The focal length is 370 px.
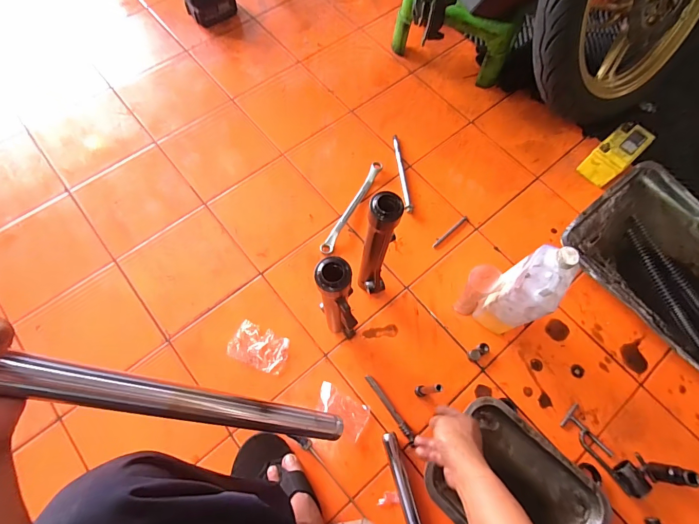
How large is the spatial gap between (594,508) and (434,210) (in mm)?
564

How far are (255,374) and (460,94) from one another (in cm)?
79.8

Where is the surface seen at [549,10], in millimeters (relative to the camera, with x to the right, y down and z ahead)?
(356, -449, 660)

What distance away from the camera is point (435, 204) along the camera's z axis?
0.78m

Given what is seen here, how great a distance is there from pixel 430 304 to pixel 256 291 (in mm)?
334

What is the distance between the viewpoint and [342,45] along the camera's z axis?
3.172 ft

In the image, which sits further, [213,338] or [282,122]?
[282,122]

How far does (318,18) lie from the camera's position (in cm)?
100.4

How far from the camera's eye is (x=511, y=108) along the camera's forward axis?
899 mm

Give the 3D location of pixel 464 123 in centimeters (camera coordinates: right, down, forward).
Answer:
(27.4, -32.9, 87.8)

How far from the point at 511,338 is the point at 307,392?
385 mm

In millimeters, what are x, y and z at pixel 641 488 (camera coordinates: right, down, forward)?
(458, 355, 581)

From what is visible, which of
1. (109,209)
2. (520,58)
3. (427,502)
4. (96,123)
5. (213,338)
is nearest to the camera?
(427,502)

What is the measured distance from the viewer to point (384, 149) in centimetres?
83.5

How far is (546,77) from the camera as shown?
72.8cm

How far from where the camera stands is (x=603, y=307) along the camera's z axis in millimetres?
703

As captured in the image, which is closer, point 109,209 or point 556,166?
point 109,209

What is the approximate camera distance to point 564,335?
0.69 metres

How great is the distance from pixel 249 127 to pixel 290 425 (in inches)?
27.92

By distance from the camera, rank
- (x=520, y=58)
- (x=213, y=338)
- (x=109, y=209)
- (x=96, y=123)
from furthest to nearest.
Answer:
1. (x=520, y=58)
2. (x=96, y=123)
3. (x=109, y=209)
4. (x=213, y=338)

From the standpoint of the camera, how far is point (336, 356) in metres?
0.66

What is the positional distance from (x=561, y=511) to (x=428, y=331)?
1.114ft

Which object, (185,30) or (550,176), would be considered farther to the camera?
(185,30)
